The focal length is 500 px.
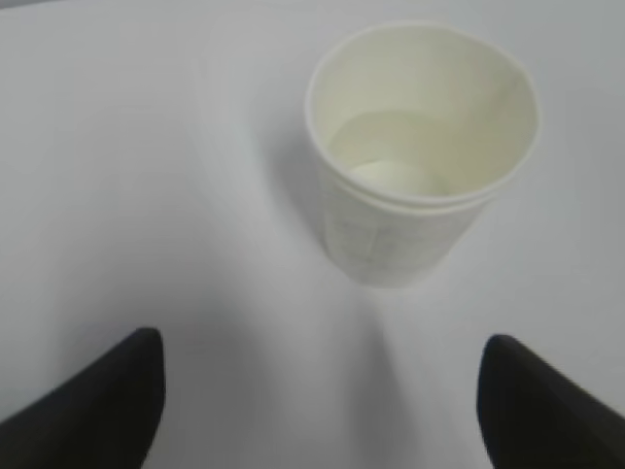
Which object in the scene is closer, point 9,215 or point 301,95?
point 9,215

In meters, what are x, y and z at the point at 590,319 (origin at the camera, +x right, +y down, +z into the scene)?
(0.112, 0.034, 0.205)

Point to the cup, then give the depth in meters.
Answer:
(420, 156), 0.221 meters

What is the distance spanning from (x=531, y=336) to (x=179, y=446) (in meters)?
0.139

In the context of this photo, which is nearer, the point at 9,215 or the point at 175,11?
the point at 9,215

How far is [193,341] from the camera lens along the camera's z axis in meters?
0.200

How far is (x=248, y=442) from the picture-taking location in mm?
181

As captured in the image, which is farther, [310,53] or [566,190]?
[310,53]

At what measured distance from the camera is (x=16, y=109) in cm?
26.1

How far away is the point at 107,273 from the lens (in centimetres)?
21.4

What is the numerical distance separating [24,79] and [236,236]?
0.505 feet

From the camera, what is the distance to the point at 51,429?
0.074 m

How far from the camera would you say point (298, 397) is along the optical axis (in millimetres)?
189

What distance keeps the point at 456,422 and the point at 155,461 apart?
0.107 metres

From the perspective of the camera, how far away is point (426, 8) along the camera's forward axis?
1.006 feet

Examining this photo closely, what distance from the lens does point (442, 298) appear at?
0.686 feet

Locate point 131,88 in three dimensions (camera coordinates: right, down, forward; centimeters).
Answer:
(-9.6, -7.8, 27.0)

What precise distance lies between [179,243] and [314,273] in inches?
2.38
